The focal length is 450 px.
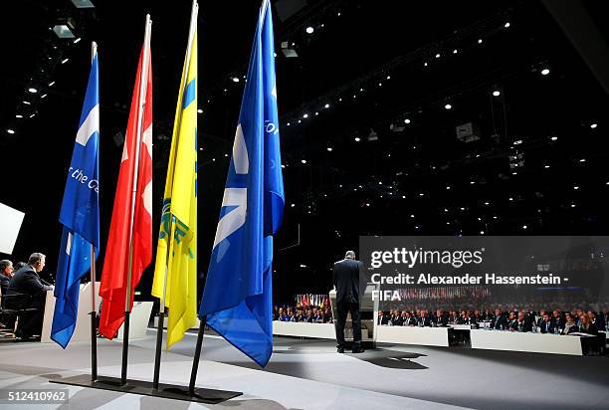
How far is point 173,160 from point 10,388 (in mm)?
1832

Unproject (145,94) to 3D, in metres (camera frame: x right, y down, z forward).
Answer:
(-1.27, -0.89, 3.58)

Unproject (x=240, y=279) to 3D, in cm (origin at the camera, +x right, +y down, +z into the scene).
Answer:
(-38, 44, 266)

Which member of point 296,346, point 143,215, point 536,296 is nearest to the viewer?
point 143,215

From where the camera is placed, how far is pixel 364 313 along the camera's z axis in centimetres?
691

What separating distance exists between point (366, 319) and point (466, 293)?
3.80 metres

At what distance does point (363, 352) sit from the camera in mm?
6027

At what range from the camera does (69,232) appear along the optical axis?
3568 millimetres

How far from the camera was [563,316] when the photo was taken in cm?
764

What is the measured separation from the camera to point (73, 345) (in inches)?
239

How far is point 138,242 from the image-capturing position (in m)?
3.30

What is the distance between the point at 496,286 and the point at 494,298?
0.88 feet

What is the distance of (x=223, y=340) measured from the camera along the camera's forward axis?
798 centimetres

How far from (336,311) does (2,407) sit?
186 inches

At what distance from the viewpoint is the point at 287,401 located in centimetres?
280

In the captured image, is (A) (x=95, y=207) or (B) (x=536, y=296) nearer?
(A) (x=95, y=207)

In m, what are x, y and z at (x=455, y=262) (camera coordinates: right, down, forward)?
(3.55, 1.35, 10.56)

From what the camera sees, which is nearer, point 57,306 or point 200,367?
point 57,306

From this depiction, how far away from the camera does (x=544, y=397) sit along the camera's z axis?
3.25 meters

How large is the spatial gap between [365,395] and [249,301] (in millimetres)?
1080

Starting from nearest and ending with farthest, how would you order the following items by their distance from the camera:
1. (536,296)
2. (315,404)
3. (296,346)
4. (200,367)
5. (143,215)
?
(315,404) → (143,215) → (200,367) → (296,346) → (536,296)

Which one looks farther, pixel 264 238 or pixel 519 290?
pixel 519 290

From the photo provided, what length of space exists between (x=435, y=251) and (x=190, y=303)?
9853 millimetres
